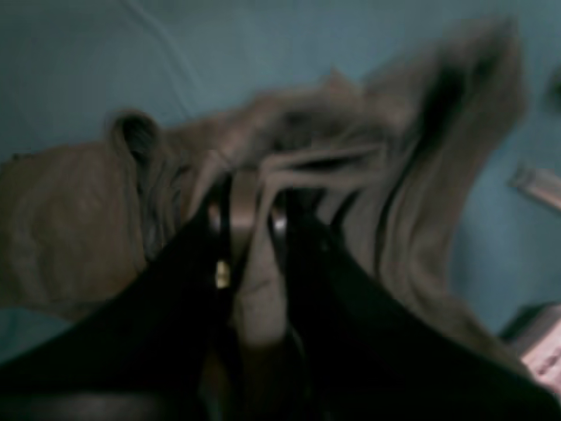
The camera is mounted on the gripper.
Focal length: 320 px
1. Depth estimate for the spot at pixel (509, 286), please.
Relative to the camera, the spot at pixel (509, 286) sits at a depth of 16.6 centimetres.
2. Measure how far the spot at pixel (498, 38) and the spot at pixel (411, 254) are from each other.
The real-world distance between the spot at pixel (498, 38) and the spot at pixel (411, 254) is approximately 11.1 centimetres.
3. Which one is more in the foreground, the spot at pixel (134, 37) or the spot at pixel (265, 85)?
Looking at the spot at pixel (134, 37) and the spot at pixel (265, 85), what sits nearer the lens is the spot at pixel (265, 85).
